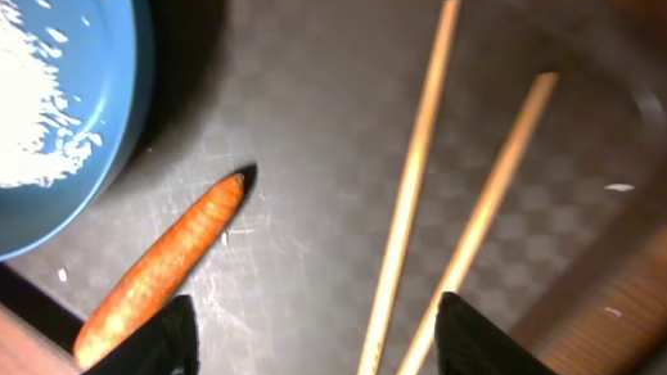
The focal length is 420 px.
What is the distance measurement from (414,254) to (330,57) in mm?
106

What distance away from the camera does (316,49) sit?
0.648 feet

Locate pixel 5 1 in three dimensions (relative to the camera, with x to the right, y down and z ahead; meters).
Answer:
(-0.169, -0.096, 0.206)

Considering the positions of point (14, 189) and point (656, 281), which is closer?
point (656, 281)

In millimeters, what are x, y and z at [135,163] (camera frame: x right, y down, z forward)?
(-105, -13, 217)

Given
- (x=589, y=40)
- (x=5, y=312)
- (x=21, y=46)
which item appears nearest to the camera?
(x=589, y=40)

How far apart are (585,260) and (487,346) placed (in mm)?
163

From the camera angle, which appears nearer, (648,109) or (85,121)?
(648,109)

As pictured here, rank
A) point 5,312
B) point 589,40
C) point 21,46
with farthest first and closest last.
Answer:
point 5,312
point 21,46
point 589,40

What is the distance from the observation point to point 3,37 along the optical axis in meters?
0.208

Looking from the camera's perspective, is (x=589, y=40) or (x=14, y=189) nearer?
(x=589, y=40)

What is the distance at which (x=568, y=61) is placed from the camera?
18.8cm

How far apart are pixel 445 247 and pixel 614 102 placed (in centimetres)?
10.1

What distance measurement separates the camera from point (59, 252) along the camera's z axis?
231mm

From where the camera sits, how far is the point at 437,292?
21.4 centimetres

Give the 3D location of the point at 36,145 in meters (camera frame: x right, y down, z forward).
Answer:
(-0.160, -0.022, 0.218)

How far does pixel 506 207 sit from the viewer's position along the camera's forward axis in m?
0.203

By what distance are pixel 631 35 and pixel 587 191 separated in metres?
0.072

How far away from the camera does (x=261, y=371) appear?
233 mm

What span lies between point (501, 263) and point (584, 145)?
0.221 ft

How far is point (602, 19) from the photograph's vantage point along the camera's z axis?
183 millimetres

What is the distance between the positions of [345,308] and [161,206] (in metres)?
0.112

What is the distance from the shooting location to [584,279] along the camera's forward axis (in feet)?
0.674
